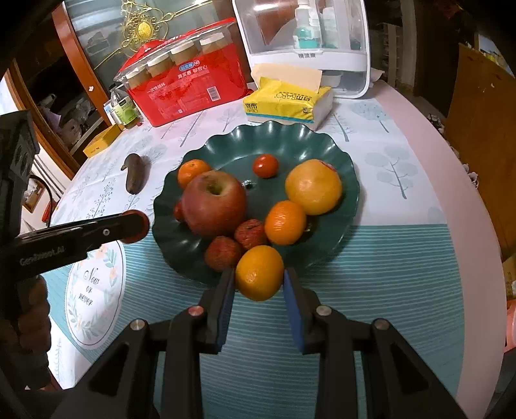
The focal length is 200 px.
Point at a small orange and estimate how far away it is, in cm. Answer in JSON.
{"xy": [259, 272], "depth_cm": 11.0}
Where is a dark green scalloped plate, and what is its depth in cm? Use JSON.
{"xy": [277, 142], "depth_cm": 25.9}
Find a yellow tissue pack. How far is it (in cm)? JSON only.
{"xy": [287, 103], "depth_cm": 25.7}
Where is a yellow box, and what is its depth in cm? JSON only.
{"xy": [103, 140], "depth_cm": 50.3}
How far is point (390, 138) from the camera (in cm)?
23.9
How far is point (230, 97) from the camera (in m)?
0.404
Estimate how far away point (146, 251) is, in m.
0.223
